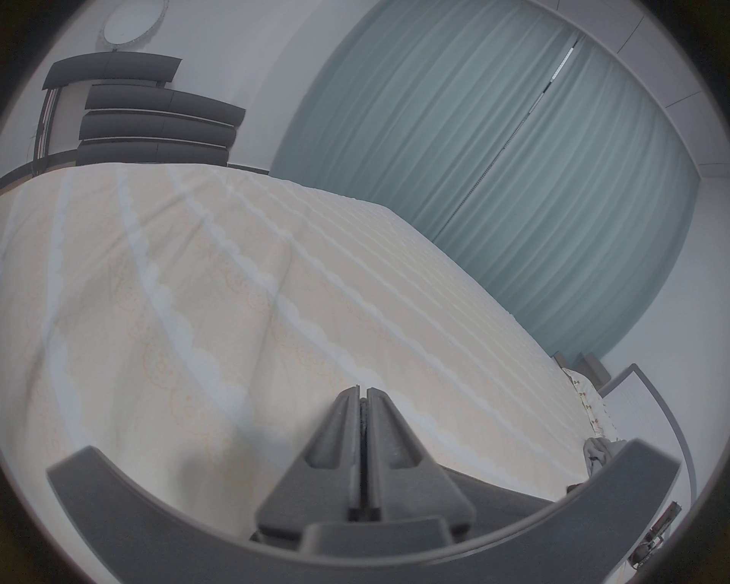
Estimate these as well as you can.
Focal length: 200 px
What is the true 3D distance from the spot at (276, 231) to the spot at (422, 137)? A rough figure will do.
139cm.
At what distance from the camera does the spot at (276, 231) appear? A rough figure will do.
22cm.
I'd like to know which is nearer the camera: the spot at (530, 380) or the spot at (253, 389).
The spot at (253, 389).
Range to the spot at (508, 171)? A rough figure will do.
93cm.
What's the distance to the spot at (312, 112) from the camera position? A rough figure will do.
132cm.
Is the spot at (422, 137) nearer to the point the photo was taken from than the spot at (320, 385)? Yes or no?
No.
Can you estimate how far the spot at (508, 171) is from the spot at (253, 389)? A rough figure will do.
149cm.
If I drew a straight line from the spot at (312, 112) to the spot at (320, 385), how long would it be? A rough figure will do.
207cm.
